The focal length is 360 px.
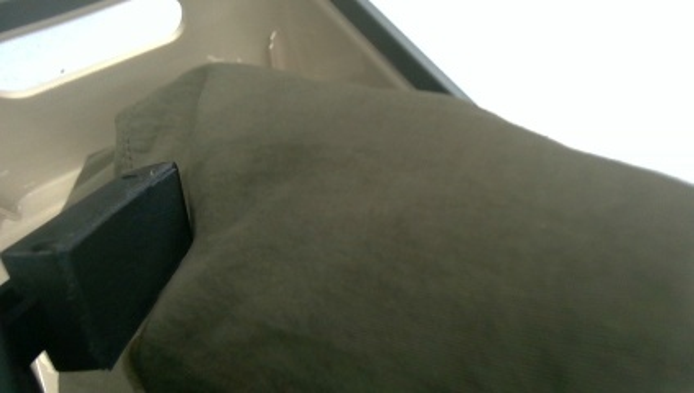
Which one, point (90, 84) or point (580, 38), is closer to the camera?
point (90, 84)

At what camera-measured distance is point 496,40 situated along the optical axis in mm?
265

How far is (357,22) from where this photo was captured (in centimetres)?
13.9

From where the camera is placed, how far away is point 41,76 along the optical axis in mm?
224

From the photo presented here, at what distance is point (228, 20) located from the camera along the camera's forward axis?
181 millimetres

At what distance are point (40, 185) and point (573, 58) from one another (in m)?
0.365

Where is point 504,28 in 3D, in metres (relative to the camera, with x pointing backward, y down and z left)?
(-0.271, -0.129, -0.121)

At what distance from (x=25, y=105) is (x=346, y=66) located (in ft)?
0.499

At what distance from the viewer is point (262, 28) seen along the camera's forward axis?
189mm

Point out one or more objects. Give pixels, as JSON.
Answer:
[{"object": "olive cloth", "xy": [426, 246]}]

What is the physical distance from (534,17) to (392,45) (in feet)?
0.711

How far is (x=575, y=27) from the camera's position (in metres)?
0.277

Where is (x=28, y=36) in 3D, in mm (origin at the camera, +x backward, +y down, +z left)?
(-139, -63, 125)

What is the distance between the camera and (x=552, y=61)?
0.258 meters

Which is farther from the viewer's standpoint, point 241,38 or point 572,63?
point 572,63

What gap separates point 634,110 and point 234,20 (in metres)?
0.265

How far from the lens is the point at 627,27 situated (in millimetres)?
280

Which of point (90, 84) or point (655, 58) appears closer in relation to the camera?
point (90, 84)
